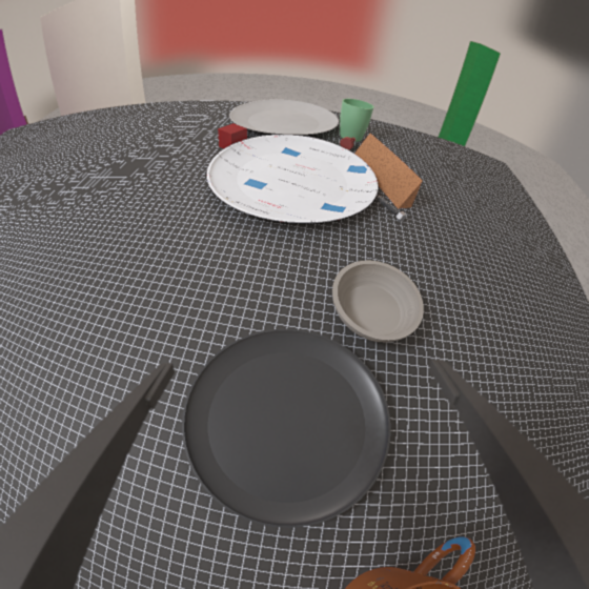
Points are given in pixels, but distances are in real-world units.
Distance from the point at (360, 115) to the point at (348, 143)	64 millimetres
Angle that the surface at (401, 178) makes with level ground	63°
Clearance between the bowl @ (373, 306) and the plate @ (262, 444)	15 millimetres
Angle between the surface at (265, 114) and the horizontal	2°
